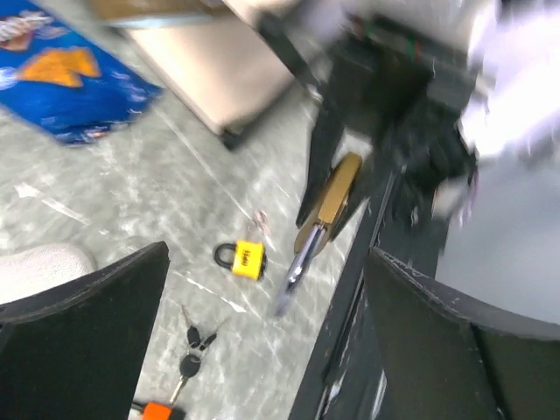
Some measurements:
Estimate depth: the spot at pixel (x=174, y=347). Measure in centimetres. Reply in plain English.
Looks like 40.2cm.
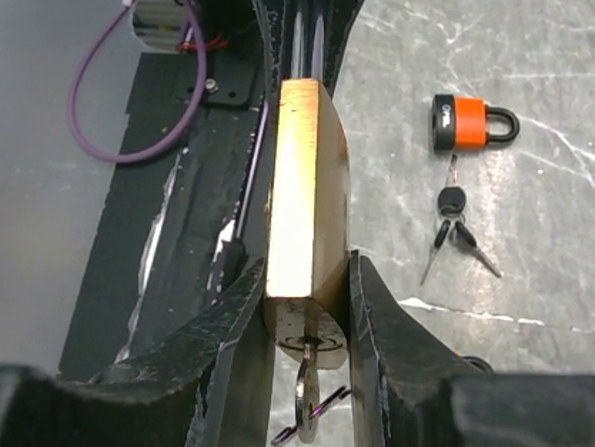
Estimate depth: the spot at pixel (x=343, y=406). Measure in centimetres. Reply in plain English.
Looks like 42.3cm.
